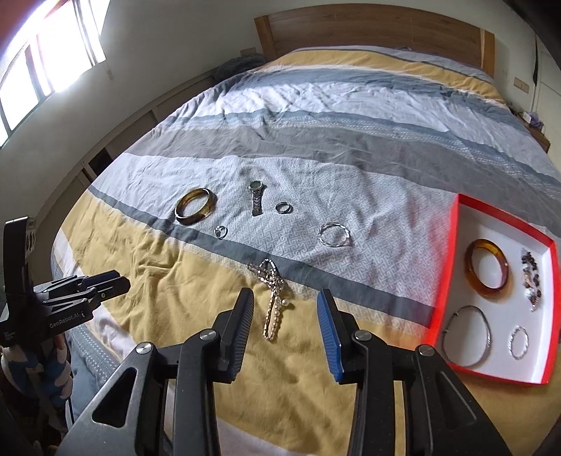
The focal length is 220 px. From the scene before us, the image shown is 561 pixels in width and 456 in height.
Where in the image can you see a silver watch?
(256, 196)

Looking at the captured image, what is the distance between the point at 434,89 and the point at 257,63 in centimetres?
142.8

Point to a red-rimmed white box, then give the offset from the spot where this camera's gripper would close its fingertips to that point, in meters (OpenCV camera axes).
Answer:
[445, 280], offset (0.162, 0.006, 0.044)

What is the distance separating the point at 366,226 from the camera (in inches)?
10.00

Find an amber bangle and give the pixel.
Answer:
(486, 268)

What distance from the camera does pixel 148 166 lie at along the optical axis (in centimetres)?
49.9

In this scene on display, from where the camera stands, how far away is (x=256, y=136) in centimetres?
45.0

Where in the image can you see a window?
(46, 63)

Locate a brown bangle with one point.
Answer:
[195, 205]

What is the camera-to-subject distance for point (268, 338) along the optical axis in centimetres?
19.8

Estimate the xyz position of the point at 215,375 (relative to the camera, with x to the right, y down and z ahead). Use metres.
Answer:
(-0.025, 0.048, 0.062)

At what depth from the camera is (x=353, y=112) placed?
47.3 centimetres

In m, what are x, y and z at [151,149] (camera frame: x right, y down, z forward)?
(-0.451, -0.302, 0.580)

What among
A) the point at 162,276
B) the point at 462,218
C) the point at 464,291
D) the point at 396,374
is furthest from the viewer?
the point at 162,276

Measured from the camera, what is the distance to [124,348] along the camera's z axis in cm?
20.9

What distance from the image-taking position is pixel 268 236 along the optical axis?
272 millimetres

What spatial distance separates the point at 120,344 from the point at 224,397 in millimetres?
182

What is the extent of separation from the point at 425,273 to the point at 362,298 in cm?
8.1

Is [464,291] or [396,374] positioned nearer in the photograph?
[396,374]

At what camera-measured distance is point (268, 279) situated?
0.24 m

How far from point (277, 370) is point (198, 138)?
0.60 metres

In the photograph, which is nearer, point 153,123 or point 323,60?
point 323,60

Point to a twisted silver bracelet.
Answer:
(334,235)
